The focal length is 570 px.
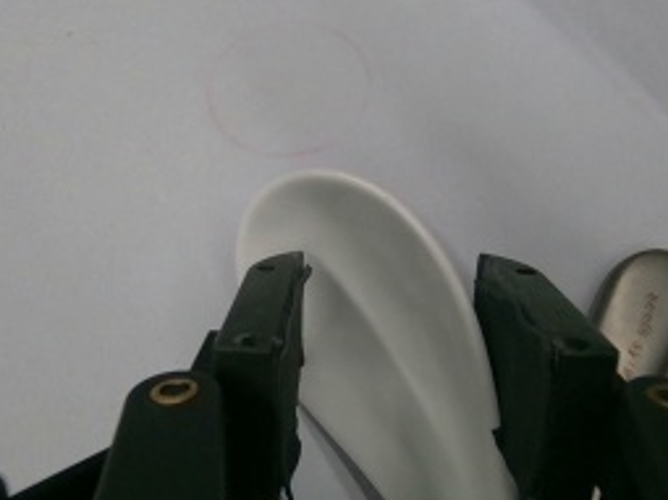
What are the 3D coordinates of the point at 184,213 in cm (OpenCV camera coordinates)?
(-3.3, -0.8, 12.6)

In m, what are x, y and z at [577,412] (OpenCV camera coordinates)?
(0.030, 0.020, 0.070)

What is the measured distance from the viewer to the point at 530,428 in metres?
0.07

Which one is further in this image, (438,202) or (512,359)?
(438,202)

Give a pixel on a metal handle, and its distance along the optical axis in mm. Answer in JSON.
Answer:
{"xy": [648, 302], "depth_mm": 109}

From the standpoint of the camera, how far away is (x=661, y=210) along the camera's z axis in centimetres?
12.0

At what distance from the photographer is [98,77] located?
14.1 cm

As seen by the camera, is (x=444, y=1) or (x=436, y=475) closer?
(x=436, y=475)

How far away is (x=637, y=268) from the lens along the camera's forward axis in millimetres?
112

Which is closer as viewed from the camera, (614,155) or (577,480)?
(577,480)

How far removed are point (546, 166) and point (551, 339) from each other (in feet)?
0.21

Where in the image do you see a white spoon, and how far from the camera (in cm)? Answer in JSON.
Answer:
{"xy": [394, 336], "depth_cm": 9.4}

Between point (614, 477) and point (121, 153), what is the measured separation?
0.12 m

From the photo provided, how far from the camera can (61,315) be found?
0.388 ft

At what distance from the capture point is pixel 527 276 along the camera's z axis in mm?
89

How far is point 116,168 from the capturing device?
0.430ft

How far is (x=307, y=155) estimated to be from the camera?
0.426ft

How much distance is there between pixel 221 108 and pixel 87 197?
3.7 cm

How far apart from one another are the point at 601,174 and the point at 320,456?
0.08 m
